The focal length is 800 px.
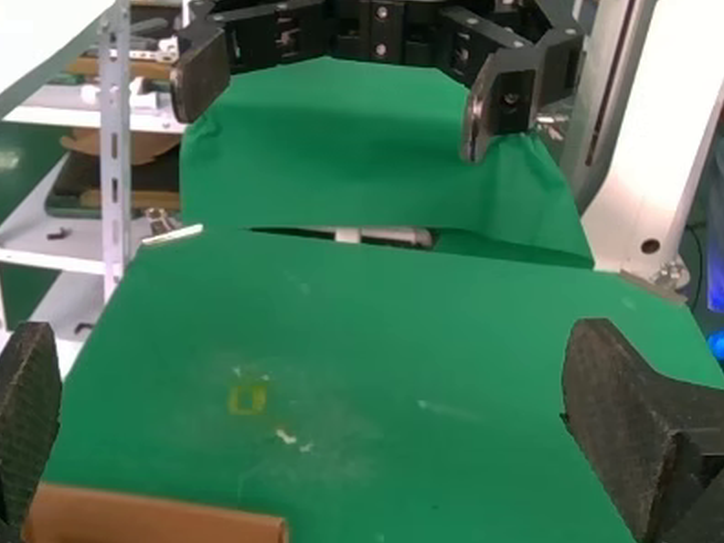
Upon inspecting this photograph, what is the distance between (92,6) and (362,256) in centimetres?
39.6

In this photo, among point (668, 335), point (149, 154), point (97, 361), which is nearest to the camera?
point (97, 361)

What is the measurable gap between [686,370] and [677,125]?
1.255 meters

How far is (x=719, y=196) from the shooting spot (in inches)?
84.31

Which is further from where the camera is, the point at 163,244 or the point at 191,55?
the point at 163,244

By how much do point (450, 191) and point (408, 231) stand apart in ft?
0.336

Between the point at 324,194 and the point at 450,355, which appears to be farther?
the point at 324,194

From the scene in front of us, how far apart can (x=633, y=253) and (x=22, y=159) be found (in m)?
2.005

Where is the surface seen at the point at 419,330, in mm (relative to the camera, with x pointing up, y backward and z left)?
(-58, -792, -53)

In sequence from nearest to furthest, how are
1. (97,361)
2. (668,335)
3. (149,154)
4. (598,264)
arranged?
(97,361) < (668,335) < (149,154) < (598,264)

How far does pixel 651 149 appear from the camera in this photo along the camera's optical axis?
195.7 cm

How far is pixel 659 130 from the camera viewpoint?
75.99 inches

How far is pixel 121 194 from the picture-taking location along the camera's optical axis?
2.646ft

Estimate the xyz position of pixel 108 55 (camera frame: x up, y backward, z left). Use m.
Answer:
(0.203, -0.727, 0.239)

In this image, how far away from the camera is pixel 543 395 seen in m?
0.738

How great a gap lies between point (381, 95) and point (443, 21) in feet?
3.528

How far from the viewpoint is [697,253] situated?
2.706 metres

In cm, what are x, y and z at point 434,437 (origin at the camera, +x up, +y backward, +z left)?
(-13.9, -67.2, -5.7)

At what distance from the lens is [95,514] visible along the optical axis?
0.506 metres

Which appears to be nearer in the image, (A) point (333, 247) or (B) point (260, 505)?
(B) point (260, 505)

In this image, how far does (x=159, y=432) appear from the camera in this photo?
632 millimetres

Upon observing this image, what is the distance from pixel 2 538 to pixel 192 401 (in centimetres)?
59.3

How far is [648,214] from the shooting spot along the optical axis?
79.77 inches
